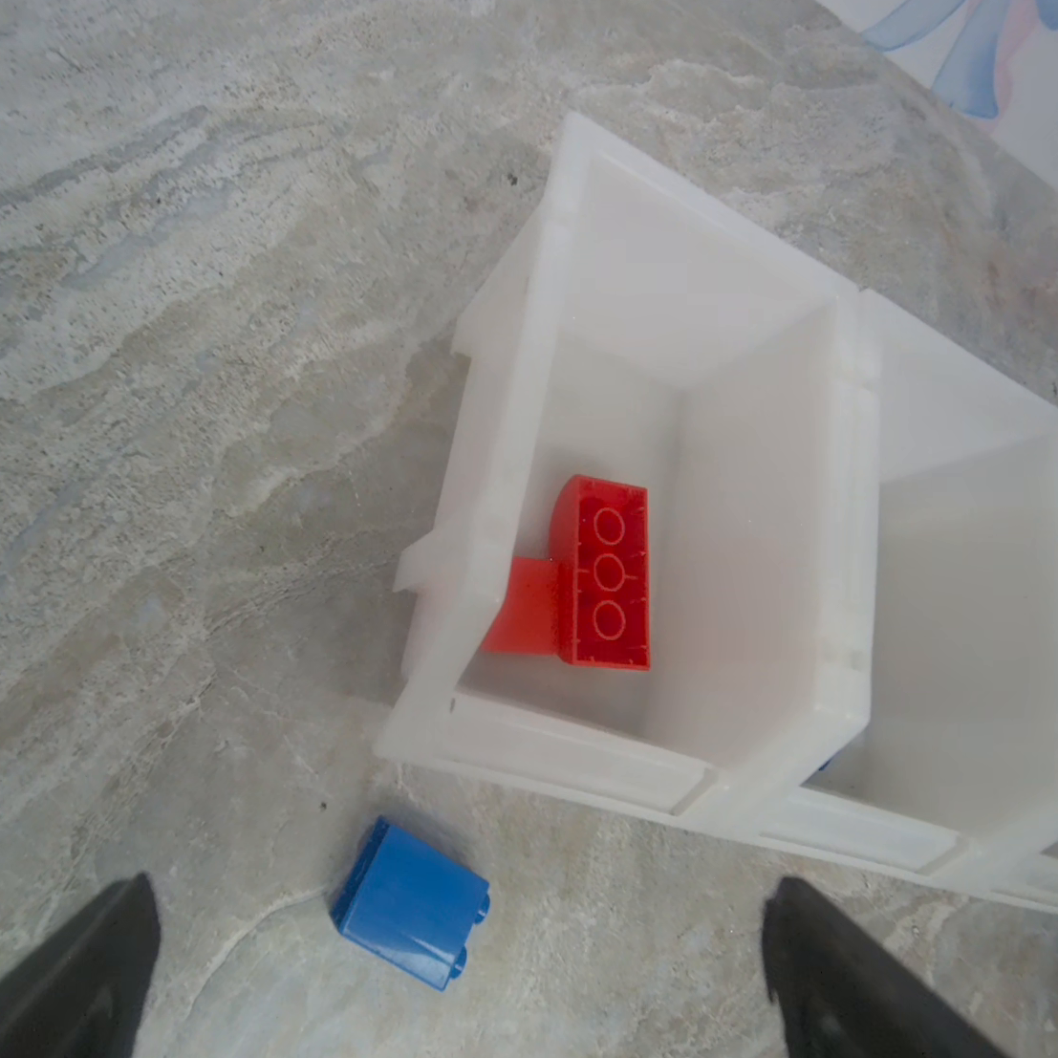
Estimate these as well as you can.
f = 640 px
Could you tell me the width of the blue lego near (412, 902)? [cm] Tell me briefly.
Answer:
4.0 centimeters or so.
Could you check which is nearer to the camera, the red lego near (578, 595) or the blue lego near (412, 902)? Tell me briefly.
Answer:
I'd say the blue lego.
Measure how far the blue lego near (412, 902) and the red lego near (578, 595) are from each other. [cm] Tell me briefly.
Answer:
10.7 centimeters or so.
